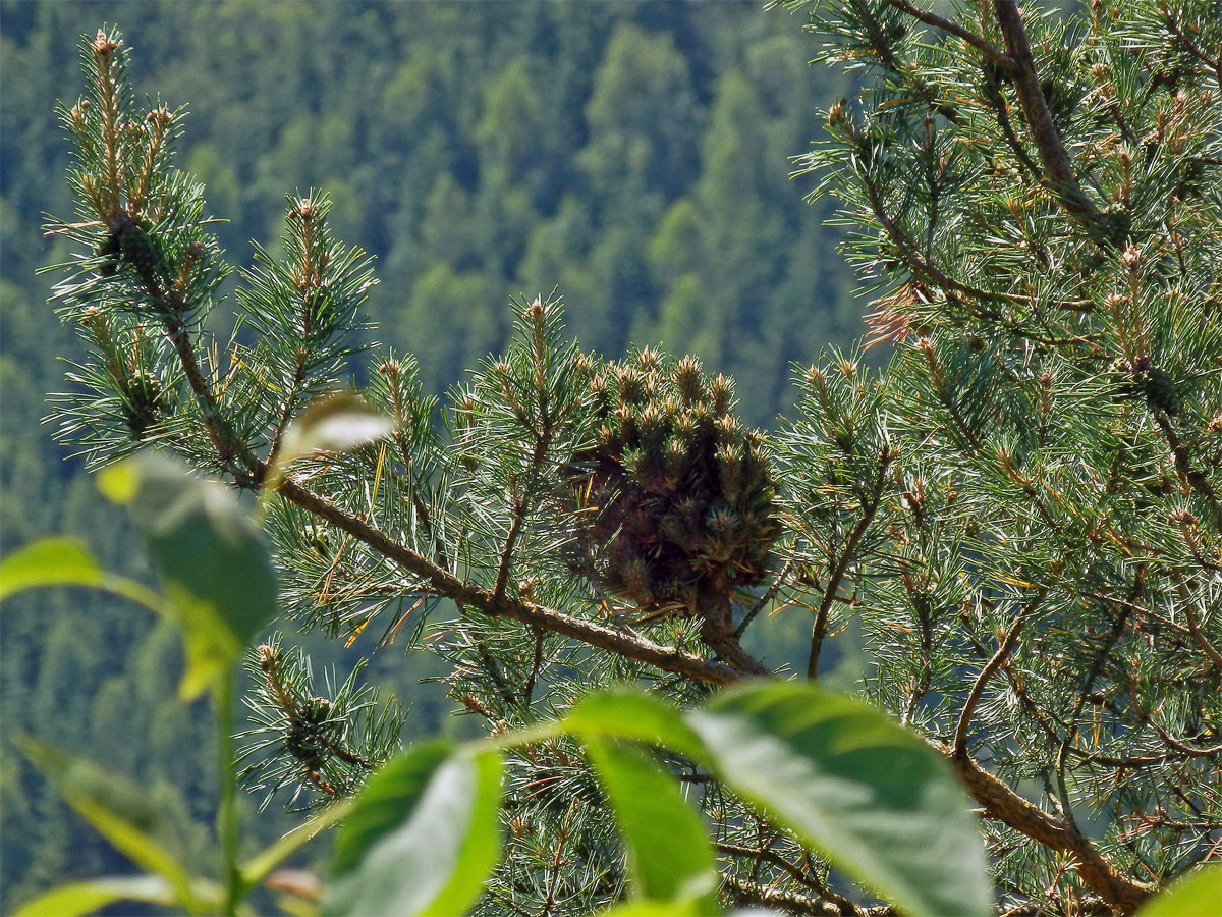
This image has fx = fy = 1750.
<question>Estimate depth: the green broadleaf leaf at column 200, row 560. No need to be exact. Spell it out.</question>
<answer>Fifty-six centimetres</answer>
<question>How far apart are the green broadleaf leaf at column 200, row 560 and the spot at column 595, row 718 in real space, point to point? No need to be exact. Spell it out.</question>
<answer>Fourteen centimetres</answer>
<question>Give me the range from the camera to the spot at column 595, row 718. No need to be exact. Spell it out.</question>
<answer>Fifty-six centimetres</answer>
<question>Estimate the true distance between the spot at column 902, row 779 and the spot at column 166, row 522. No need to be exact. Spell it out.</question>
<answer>Twenty-five centimetres</answer>
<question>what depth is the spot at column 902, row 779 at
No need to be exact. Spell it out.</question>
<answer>Fifty-six centimetres</answer>
